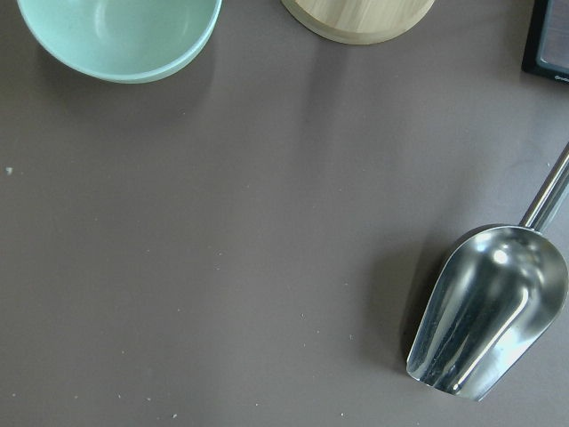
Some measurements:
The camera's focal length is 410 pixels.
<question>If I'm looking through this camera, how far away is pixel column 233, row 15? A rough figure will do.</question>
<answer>0.33 meters</answer>
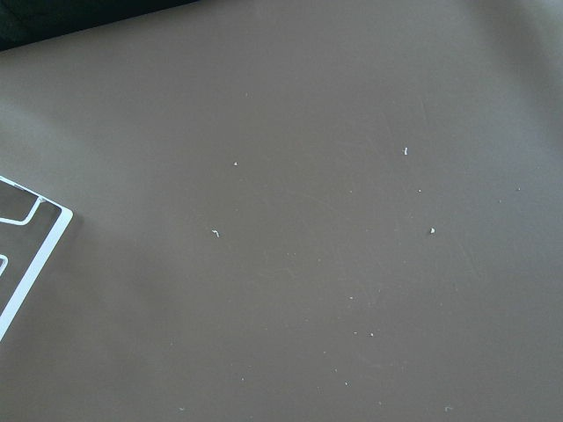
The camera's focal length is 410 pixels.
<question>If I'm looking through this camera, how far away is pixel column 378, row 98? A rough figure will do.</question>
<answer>0.36 meters</answer>
